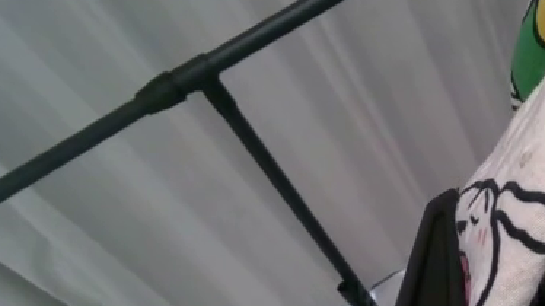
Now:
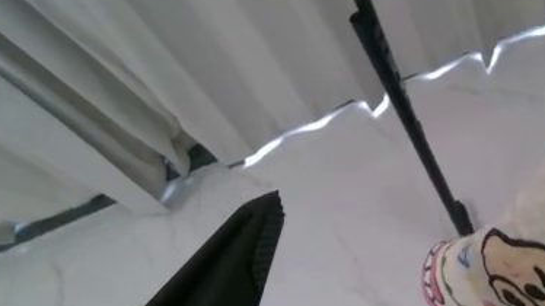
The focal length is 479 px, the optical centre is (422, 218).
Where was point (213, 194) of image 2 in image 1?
out of view
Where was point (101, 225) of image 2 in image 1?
out of view
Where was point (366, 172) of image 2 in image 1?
out of view
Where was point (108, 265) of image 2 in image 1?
out of view
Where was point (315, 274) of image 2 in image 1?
out of view
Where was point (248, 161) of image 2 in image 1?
out of view
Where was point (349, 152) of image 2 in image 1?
out of view
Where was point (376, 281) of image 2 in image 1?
out of view
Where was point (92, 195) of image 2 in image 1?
out of view
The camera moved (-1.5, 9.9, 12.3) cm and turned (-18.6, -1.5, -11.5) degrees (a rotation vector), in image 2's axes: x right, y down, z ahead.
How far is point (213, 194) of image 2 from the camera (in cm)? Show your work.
Same point in image 1: out of view, so can't triangulate
Depth: about 163.5 cm
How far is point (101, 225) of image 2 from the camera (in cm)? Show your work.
Same point in image 1: out of view, so can't triangulate
Depth: about 169.9 cm
